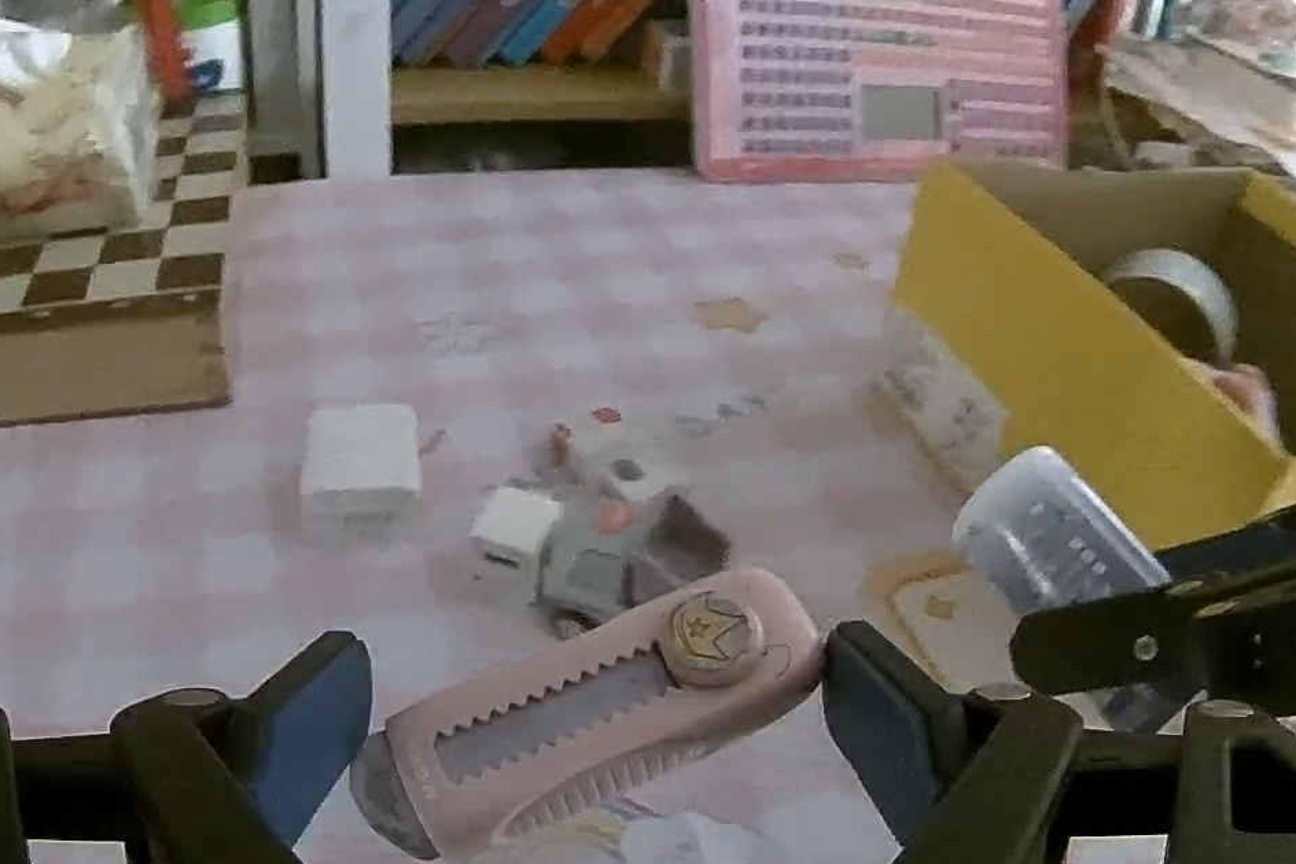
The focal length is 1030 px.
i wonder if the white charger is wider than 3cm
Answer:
yes
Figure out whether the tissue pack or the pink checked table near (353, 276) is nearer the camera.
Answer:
Depth-wise, of the pink checked table and the tissue pack, the nearer is the tissue pack.
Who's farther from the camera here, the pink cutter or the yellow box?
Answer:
Comparing the pink cutter with the yellow box, the object at greater depth is the yellow box.
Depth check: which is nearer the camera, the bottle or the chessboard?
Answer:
Measured from the camera, the closer of the bottle and the chessboard is the bottle.
